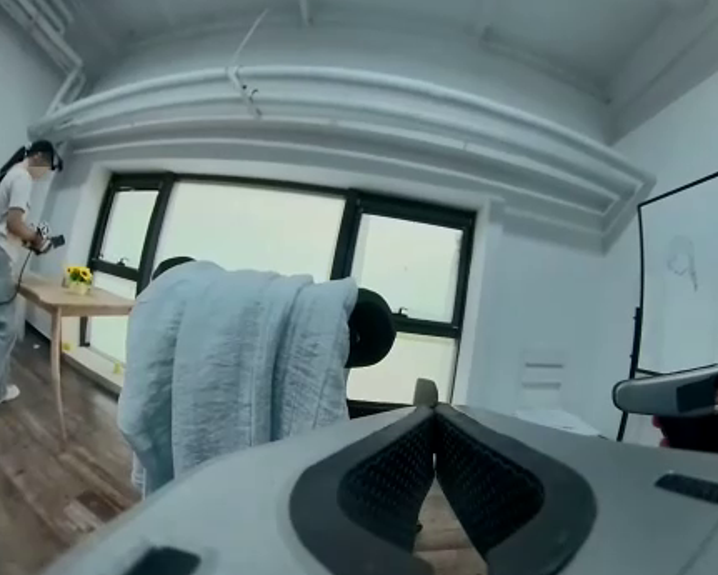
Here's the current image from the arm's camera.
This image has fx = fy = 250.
[request] is the surface at (503, 372) nearer to camera compared to the surface at (518, 135)
Format: JSON
[reply] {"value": false}
[request] What distance separates the surface at (463, 152) from the camera? Give it in m. Format: JSON
[reply] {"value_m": 1.34}
[request] Range to the surface at (230, 117)? Give it in m. Format: JSON
[reply] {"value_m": 1.42}
[request] Using depth, how far is the surface at (503, 372) from the surface at (230, 117)? Give it in m. Format: JSON
[reply] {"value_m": 2.36}
[request] Find the distance between the surface at (577, 99) and the camera. Give it in m. Format: JSON
[reply] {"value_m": 1.24}
[request] How far is it from the surface at (560, 252) over to the surface at (463, 152)? Give it in m. Format: JSON
[reply] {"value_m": 0.94}
[request] Let me check the distance from the surface at (577, 99) to the surface at (470, 250). Give it in m. Format: JSON
[reply] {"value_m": 1.65}
[request] Could you estimate how far the surface at (560, 252) is from the camera? Give it in m. Format: JSON
[reply] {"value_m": 1.32}
